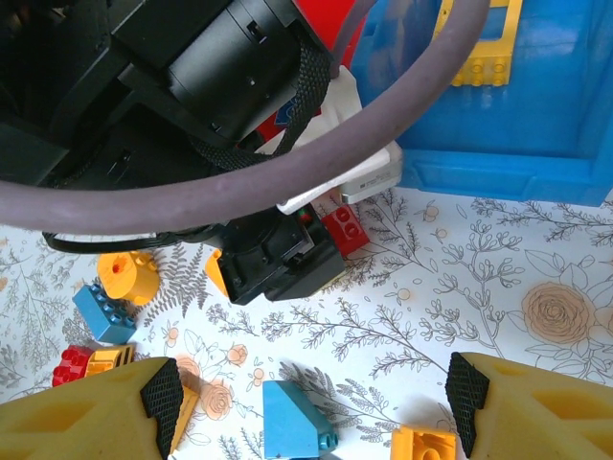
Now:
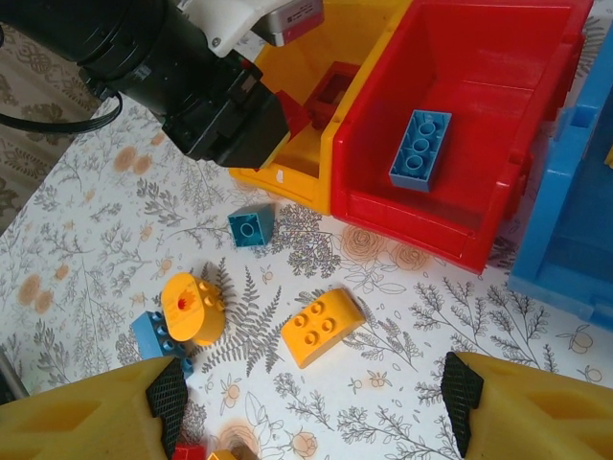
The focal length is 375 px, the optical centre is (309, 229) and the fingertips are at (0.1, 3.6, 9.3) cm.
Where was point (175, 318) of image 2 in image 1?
[111, 281]
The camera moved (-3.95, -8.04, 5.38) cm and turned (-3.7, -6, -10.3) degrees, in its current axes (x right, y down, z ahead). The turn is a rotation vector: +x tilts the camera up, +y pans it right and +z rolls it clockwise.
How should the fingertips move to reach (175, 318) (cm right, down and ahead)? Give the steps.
Same point in image 1: (111, 281)
Lens distortion: small
Corrected for the turn = (111, 281) rotated by (3.7, 6, 10.3) degrees = (156, 224)
Shift in y = 224 − 318 = -94 px
Pixels from centre = 224 − 229 = -5 px
Depth = (focal length × move down − pixels from centre × move ahead) ÷ shift = (375 × (-8.04) − (-5) × 5.38) ÷ (-94) = (-3015 − (-26.9)) ÷ (-94) = -2988.1 ÷ (-94) = 31.8 cm
Right of the camera = (x − centre x) × depth ÷ focal length = (175 − 309) × 31.8 ÷ 375 = -11.4 cm
Down from the camera = (y − centre y) × depth ÷ focal length = (318 − 229) × 31.8 ÷ 375 = 7.5 cm
Offset = (right, down, depth) − fingertips = (-11.4, 7.5, 31.8) − (0.1, 3.6, 9.3) = (-11.5, 3.9, 22.5) cm
Between the fingers? no
